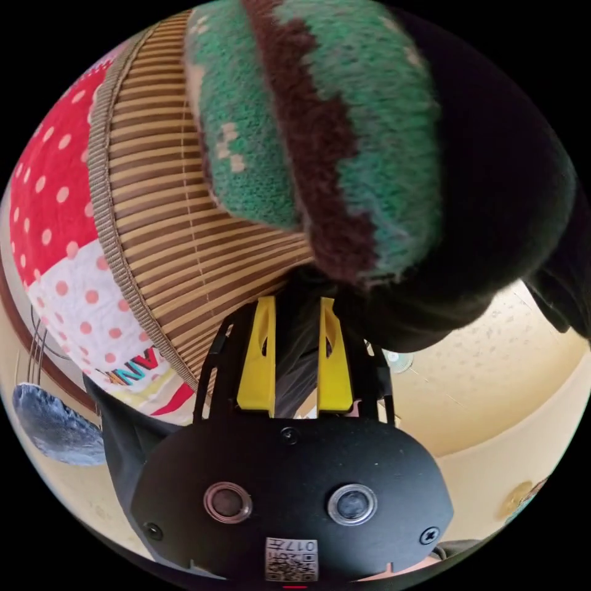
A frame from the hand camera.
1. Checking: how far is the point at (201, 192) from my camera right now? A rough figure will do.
Roughly 3 in.
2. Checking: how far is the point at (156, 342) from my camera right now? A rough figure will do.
Roughly 4 in.
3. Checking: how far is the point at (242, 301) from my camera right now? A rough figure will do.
Roughly 6 in.
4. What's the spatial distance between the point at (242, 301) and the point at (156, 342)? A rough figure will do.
Roughly 3 in.
